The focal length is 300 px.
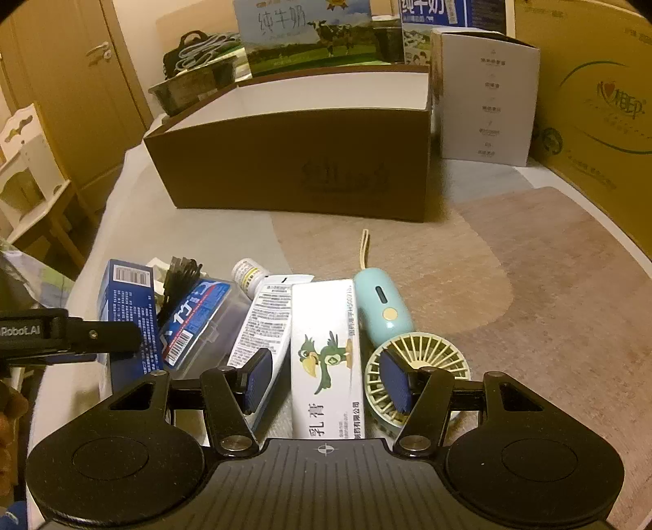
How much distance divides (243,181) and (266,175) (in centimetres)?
3.3

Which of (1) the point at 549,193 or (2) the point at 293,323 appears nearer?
(2) the point at 293,323

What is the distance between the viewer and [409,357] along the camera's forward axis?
171mm

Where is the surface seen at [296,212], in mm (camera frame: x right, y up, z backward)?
(-34, 79, -338)

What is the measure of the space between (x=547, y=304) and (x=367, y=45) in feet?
1.99

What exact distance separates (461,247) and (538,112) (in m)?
0.29

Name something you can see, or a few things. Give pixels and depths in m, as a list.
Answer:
- floss-pick case [195,322]: 0.202 m
- white parrot carton [326,358]: 0.163 m
- small pill bottle [249,274]: 0.246 m
- mint handheld fan [390,338]: 0.188 m
- open brown cardboard box [294,163]: 0.285 m
- white tube [265,326]: 0.208 m

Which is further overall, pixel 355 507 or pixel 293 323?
pixel 293 323

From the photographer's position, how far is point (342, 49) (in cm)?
49.9

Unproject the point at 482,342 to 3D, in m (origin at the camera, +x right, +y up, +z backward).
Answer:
(0.115, -0.045, -0.201)

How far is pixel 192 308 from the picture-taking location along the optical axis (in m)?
0.21

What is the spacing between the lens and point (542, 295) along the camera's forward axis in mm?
215

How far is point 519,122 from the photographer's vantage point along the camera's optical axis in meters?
0.30

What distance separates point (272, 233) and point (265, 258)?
0.04m

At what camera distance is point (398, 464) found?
0.05 metres

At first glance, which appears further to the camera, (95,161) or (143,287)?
(95,161)

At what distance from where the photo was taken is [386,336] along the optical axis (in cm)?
19.0

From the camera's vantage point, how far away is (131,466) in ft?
0.14
